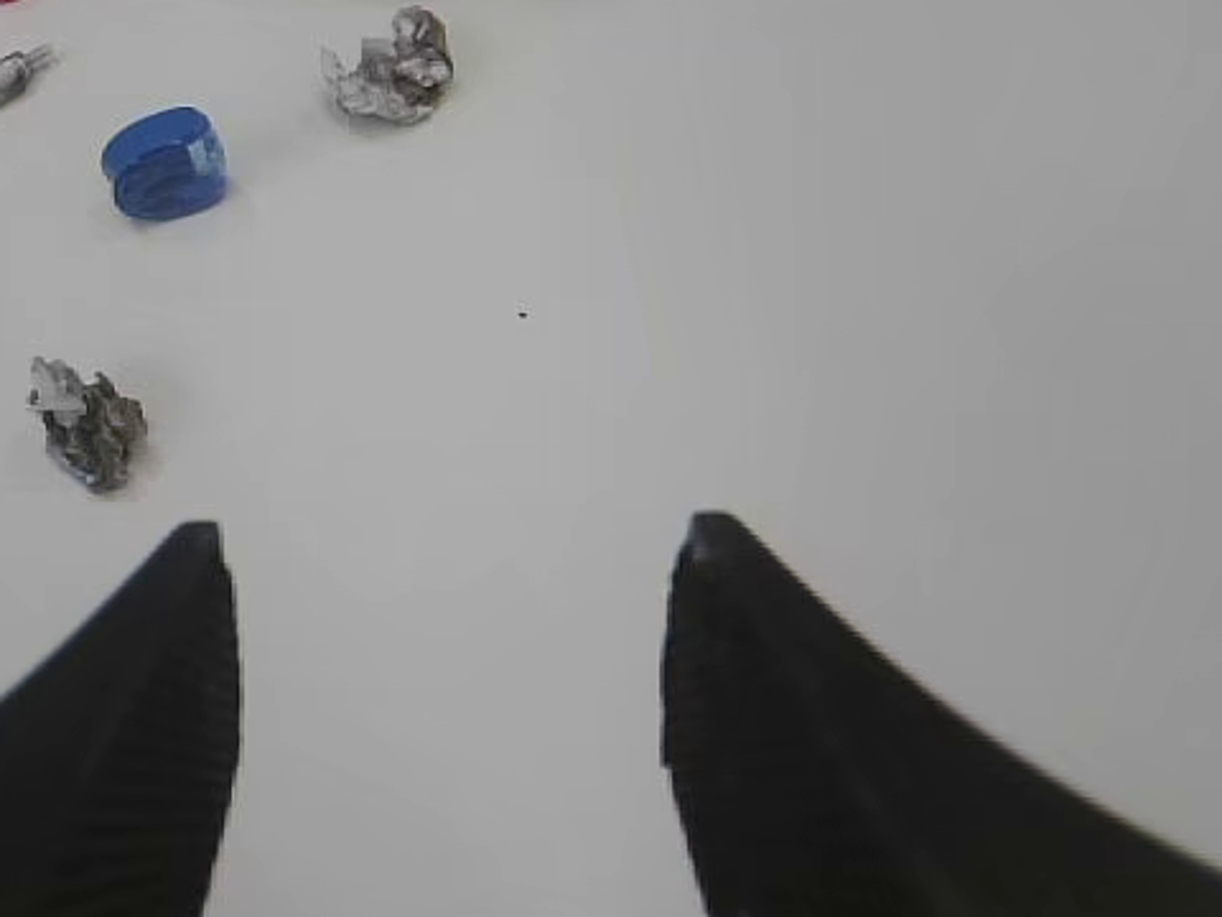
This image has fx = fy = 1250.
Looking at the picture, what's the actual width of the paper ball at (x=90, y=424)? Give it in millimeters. 27
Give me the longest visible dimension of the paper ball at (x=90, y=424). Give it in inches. 1.5
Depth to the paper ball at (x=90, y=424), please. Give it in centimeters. 36.9
